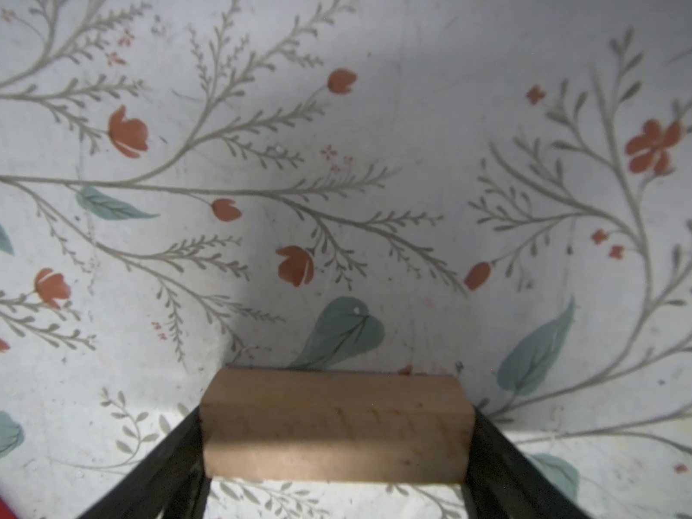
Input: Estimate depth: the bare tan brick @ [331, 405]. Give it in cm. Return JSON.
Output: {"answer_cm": 8.1}
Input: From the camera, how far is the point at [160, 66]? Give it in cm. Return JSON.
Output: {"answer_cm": 7.2}
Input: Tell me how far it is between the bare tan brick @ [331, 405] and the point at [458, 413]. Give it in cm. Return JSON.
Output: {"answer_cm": 3.4}
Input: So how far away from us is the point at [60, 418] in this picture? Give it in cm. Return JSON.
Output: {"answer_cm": 10.1}
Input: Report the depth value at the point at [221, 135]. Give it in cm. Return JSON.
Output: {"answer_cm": 7.6}
